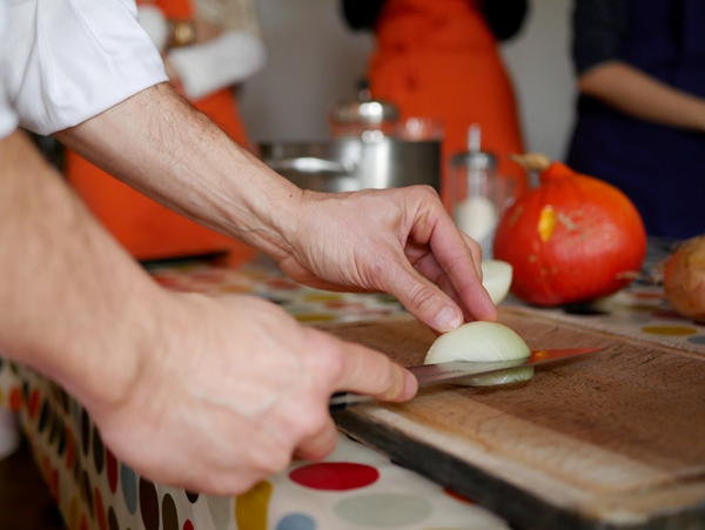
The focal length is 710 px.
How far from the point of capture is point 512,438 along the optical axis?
41 centimetres

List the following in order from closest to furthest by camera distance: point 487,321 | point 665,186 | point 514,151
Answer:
point 487,321 < point 665,186 < point 514,151

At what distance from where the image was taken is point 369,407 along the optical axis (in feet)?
1.56

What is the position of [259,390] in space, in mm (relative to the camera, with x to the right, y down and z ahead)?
(-49, 66, 371)

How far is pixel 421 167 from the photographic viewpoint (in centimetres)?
104

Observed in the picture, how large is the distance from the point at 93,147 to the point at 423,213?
332mm

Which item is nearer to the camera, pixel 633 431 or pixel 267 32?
pixel 633 431

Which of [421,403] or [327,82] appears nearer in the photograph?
[421,403]

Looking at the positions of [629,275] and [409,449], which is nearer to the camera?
[409,449]

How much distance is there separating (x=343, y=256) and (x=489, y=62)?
1.77 meters

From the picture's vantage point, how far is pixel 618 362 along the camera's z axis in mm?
581

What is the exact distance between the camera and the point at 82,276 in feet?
1.10

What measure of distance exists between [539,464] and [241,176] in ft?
1.49

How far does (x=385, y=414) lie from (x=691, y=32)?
1.46 metres

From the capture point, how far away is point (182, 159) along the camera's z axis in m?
0.71

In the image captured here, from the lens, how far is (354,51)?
10.9 ft

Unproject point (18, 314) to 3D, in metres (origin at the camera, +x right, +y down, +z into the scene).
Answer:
(-0.15, 0.02, 0.32)

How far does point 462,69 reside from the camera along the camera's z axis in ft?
7.39

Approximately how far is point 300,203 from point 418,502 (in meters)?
0.39

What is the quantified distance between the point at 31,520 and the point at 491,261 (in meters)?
0.80

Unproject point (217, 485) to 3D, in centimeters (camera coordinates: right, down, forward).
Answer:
(-7, 12, 38)

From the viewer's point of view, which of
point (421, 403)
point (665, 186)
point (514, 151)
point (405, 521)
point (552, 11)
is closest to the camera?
point (405, 521)

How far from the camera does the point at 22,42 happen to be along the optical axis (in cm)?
66
